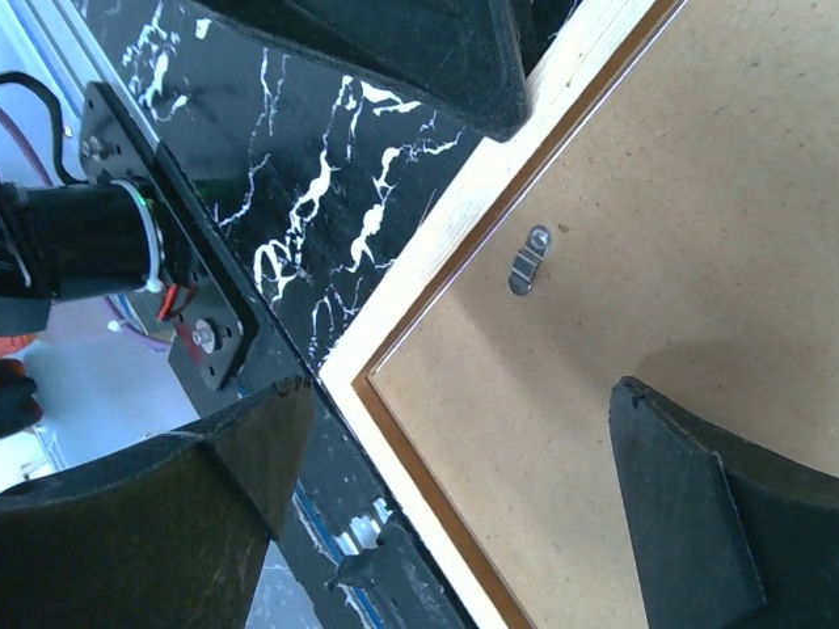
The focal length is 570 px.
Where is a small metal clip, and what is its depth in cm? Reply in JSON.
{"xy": [532, 252], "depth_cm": 16.6}
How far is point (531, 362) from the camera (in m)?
0.178
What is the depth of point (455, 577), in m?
0.212
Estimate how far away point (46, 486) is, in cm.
7.5
